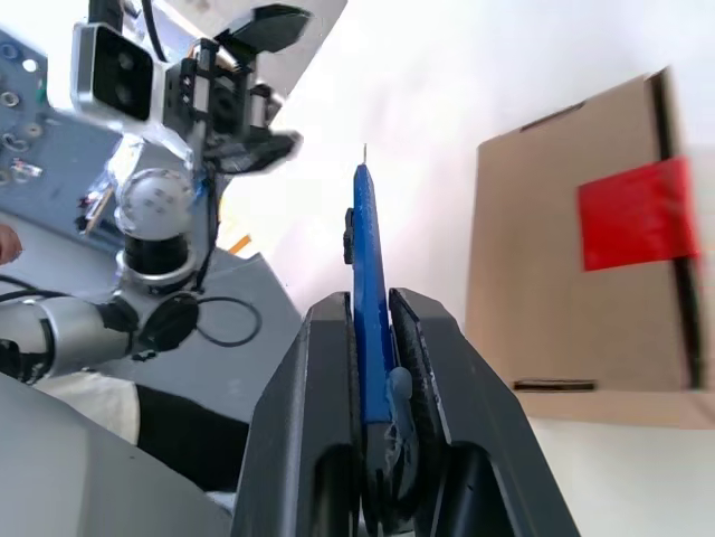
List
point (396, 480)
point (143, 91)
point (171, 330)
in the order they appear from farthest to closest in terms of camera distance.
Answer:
point (171, 330) → point (143, 91) → point (396, 480)

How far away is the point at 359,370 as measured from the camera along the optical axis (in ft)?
0.231

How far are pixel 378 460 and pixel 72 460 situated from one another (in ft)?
0.752

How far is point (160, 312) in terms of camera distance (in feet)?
1.269

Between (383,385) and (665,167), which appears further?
(665,167)

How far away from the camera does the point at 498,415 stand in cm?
6.1

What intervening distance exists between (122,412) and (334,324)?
82.3 centimetres

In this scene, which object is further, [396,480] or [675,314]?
[675,314]

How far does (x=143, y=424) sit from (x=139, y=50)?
0.702 metres

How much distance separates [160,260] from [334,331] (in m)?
0.335

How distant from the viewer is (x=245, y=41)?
26.6 cm

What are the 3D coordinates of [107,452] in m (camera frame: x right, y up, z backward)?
(-0.136, -0.103, -0.242)

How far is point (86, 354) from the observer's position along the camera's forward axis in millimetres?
343

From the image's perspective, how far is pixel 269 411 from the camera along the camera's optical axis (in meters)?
0.061

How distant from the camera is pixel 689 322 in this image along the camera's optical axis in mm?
155

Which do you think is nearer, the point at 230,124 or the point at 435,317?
the point at 435,317

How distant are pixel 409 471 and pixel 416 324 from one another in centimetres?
2.4

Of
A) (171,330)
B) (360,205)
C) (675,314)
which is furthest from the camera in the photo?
(171,330)

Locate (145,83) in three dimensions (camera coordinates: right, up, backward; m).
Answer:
(-0.115, 0.102, -0.242)

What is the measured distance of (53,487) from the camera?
20.6 cm

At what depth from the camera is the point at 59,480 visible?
8.28 inches

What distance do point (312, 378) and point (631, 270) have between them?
16.9cm

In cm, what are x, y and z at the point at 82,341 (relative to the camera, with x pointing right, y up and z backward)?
(-21.0, -5.8, -33.8)
